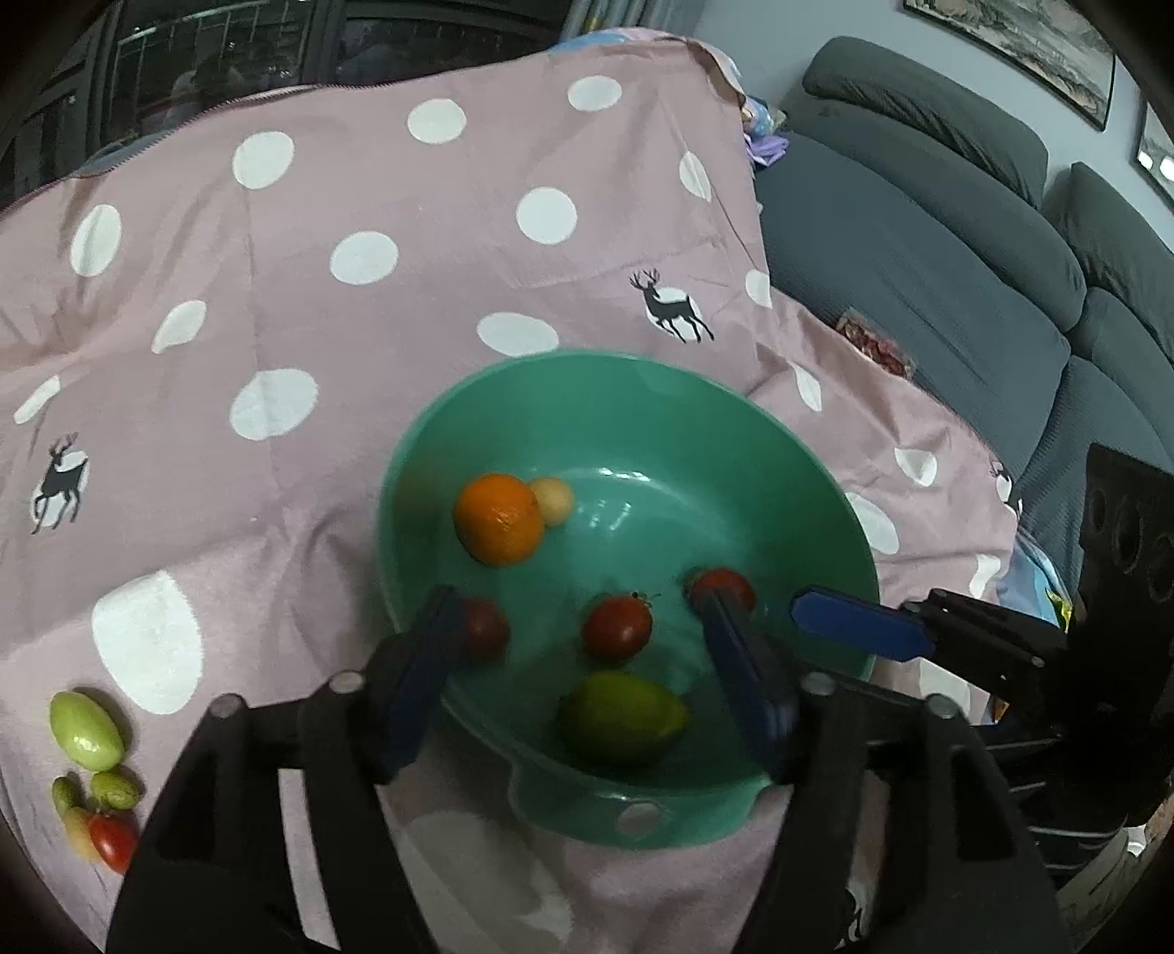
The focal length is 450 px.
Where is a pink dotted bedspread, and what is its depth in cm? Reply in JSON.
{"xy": [234, 316], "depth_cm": 28.2}
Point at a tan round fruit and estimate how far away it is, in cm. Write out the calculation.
Pixel: (556, 498)
Endpoints: (546, 477), (564, 522)
Size in pixels = sqrt((564 - 546)^2 + (522 - 477)^2) = 48 px
True size: about 2.5 cm
Depth = focal length * true size / size in pixels = 450 * 2.5 / 48 = 23.4 cm
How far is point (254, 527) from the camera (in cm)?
16.4
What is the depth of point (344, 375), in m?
0.279
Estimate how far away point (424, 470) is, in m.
0.170
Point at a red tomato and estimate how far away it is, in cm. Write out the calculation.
Pixel: (617, 627)
Endpoints: (599, 659), (637, 597)
Size in pixels = sqrt((637 - 599)^2 + (659 - 597)^2) = 73 px
True size: about 3.2 cm
Depth = focal length * true size / size in pixels = 450 * 3.2 / 73 = 19.7 cm
